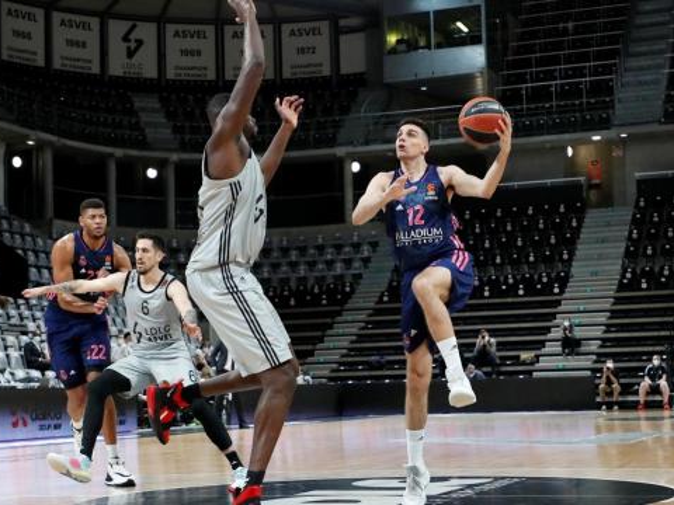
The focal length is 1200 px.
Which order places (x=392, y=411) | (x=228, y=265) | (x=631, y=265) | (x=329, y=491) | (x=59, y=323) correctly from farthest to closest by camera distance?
(x=631, y=265) → (x=392, y=411) → (x=59, y=323) → (x=329, y=491) → (x=228, y=265)

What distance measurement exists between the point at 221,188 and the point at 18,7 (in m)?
31.2

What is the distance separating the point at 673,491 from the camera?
6.47 metres

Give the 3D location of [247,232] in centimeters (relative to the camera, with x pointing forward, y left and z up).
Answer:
(594, 44, 10)

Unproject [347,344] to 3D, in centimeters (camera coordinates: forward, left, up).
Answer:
(3126, -27, -240)

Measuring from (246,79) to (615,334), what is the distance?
78.7ft

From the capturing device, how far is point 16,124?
30.7 m

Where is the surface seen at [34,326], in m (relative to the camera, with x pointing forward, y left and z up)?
(23.79, 6.04, -1.47)

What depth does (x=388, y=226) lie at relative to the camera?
681 cm

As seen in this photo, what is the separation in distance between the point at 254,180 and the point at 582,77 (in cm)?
3055

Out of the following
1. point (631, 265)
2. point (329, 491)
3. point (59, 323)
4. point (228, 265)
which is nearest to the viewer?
point (228, 265)

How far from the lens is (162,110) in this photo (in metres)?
36.7

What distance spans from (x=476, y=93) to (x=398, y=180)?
3110 cm

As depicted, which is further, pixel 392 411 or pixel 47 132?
pixel 47 132

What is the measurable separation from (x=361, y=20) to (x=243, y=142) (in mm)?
33099

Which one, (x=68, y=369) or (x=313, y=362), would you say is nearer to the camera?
(x=68, y=369)

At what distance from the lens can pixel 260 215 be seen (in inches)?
236

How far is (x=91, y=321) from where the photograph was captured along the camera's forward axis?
8549mm

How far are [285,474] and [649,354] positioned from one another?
20.4m

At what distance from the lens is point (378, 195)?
6380 mm

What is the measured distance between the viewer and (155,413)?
6.52 meters

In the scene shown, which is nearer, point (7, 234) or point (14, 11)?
point (7, 234)

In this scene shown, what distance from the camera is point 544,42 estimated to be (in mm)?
36742
